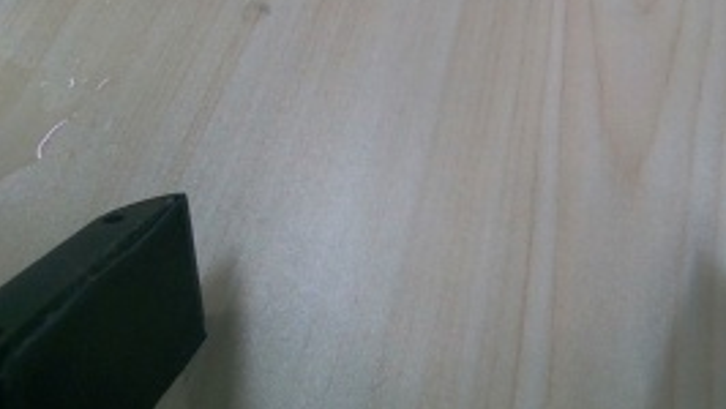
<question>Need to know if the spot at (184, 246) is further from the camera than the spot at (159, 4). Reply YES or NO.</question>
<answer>NO</answer>
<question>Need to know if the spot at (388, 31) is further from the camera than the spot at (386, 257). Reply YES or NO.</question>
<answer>YES</answer>
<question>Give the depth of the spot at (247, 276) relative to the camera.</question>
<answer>It's 10.4cm away.</answer>
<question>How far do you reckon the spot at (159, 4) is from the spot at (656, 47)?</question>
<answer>Roughly 10.6cm in a straight line.</answer>
